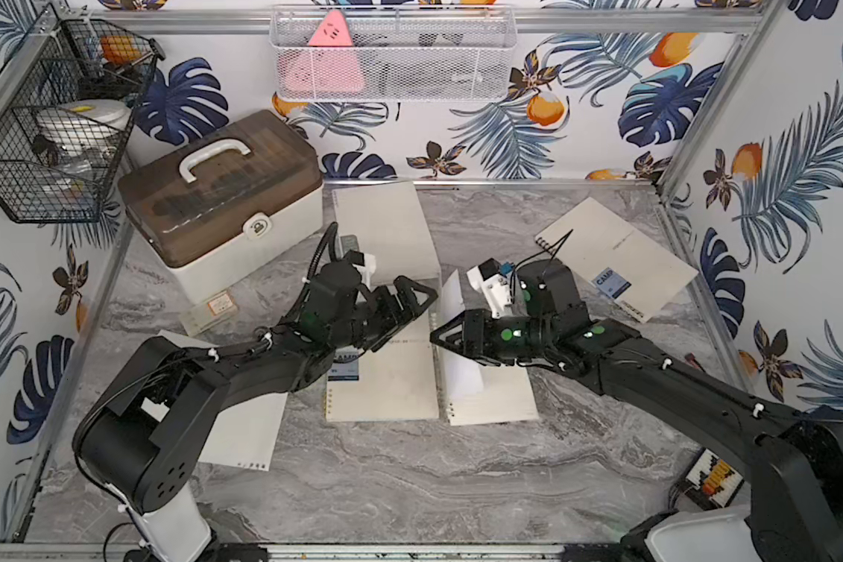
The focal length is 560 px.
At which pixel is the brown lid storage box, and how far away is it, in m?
(190, 200), 0.991 m
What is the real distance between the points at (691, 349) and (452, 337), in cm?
46.7
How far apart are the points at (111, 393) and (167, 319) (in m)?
0.550
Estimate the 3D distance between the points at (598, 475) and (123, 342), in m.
0.824
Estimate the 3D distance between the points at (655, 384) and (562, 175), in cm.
79.5
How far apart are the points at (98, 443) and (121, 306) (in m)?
0.615
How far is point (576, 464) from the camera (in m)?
0.863
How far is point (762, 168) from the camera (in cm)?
96.5
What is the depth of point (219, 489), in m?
0.841
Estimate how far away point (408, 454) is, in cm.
87.2
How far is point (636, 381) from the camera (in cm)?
57.3
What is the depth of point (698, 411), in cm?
51.1
